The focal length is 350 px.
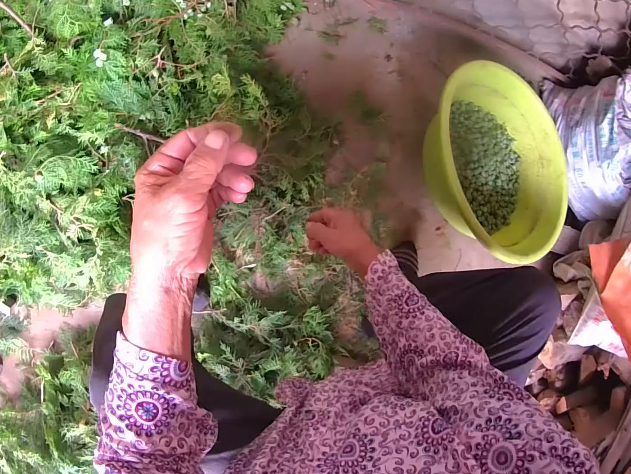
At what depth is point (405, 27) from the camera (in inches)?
32.57

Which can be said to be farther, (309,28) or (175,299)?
(309,28)

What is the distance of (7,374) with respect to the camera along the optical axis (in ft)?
1.79

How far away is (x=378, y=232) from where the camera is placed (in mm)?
790

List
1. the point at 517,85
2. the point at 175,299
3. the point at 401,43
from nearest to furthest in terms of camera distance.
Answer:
the point at 175,299, the point at 517,85, the point at 401,43

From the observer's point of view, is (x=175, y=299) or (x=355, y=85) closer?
(x=175, y=299)

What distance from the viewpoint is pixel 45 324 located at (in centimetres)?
59.2

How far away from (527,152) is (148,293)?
1.00 meters

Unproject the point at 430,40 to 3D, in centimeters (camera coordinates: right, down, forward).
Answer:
(36.0, -55.5, 85.0)

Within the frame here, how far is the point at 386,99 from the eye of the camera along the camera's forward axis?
80.9 cm

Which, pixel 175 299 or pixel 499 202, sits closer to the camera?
pixel 175 299

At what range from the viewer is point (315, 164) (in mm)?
736

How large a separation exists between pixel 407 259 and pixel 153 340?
654 mm

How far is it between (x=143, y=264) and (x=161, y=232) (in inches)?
1.08

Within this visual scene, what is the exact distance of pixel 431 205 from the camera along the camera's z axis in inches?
32.65

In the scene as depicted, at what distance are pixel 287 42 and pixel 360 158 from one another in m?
0.33

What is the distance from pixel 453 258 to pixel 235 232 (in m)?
0.55

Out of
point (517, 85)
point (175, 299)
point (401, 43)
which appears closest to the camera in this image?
point (175, 299)

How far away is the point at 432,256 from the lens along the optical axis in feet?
2.70

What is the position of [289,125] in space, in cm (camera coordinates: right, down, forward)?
(-4.9, -23.5, 70.9)

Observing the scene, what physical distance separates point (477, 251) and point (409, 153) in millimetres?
318

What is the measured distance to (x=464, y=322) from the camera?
0.48m

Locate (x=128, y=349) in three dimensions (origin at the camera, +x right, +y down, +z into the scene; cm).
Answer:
(-13.5, 8.5, 22.0)
